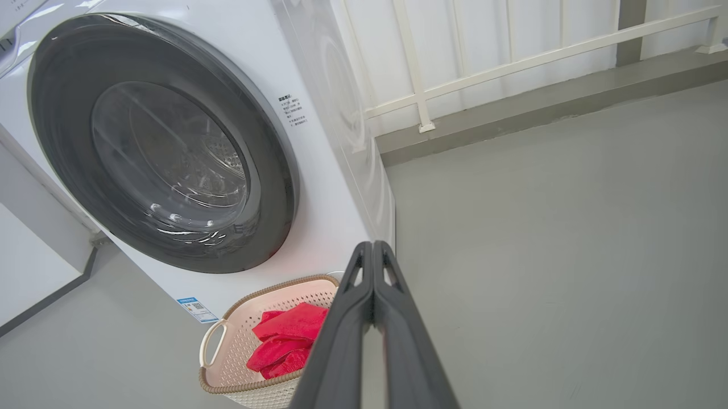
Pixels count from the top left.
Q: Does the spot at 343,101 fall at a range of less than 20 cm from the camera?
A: no
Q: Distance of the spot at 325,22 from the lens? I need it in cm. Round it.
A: The depth is 56 cm.
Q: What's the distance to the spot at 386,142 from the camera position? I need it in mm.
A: Maybe 1238 mm.
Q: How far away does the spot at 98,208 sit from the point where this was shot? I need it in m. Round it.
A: The camera is 0.53 m from the spot at 98,208.
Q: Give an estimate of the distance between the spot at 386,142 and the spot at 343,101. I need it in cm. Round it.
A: About 69 cm, straight-line.
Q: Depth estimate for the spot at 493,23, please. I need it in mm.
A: It's roughly 1050 mm from the lens.
